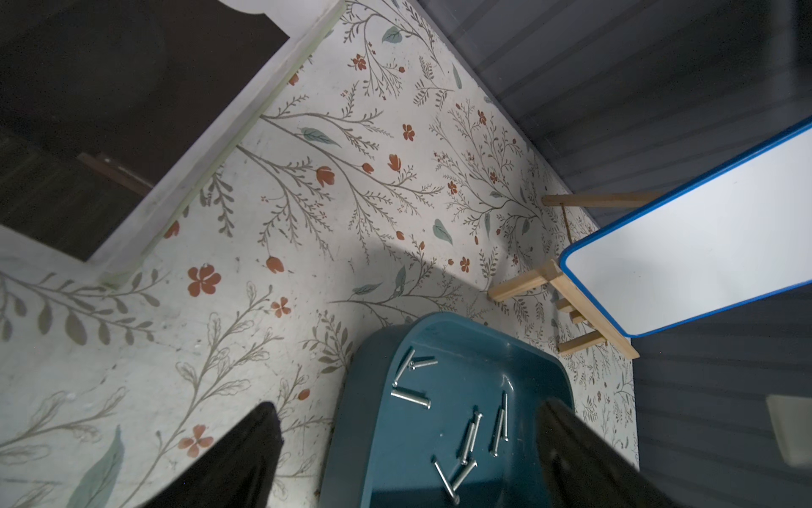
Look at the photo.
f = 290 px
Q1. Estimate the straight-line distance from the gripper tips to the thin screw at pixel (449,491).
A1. The fingertips are 0.201 m from the thin screw at pixel (449,491).

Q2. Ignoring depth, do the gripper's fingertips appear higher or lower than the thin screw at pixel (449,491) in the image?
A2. The gripper's fingertips are higher in the image.

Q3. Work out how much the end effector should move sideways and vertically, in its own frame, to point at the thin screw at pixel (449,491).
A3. To center the thin screw at pixel (449,491) on the tool axis, the gripper moves 0.038 m to the right and 0.186 m down.

